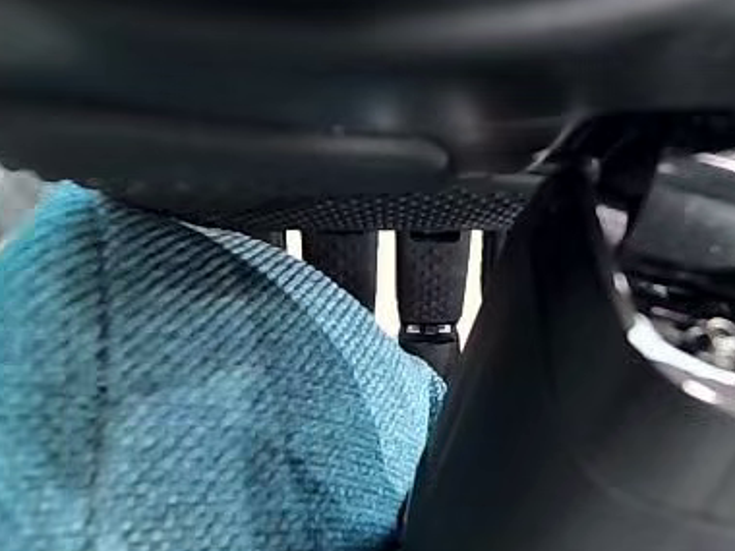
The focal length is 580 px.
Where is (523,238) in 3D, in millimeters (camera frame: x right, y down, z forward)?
(18, -4, 67)

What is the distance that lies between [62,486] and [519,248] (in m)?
0.06

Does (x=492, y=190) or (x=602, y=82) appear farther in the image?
(x=492, y=190)

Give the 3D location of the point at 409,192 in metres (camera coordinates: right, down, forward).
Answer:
(0.005, -0.010, 0.071)

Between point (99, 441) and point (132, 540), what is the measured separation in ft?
0.04

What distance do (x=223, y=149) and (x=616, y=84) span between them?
39 millimetres

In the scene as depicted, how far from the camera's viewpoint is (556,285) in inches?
2.39

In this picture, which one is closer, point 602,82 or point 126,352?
point 602,82

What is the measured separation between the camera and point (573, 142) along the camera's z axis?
2.50 inches

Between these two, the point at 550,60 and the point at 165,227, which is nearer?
the point at 550,60

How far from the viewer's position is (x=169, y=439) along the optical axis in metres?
0.08

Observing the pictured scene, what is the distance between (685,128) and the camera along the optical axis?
0.194 ft

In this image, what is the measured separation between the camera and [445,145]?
6.2cm

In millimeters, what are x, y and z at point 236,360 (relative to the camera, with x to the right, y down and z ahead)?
(-18, 12, 82)

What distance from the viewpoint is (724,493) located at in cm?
5.5

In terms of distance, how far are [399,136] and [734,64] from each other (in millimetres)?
32

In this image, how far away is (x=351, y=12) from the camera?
0.05 m

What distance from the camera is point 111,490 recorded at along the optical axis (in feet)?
0.25

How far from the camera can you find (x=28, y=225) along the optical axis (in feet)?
0.29

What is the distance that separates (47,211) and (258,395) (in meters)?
0.04

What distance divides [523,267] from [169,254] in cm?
4.9
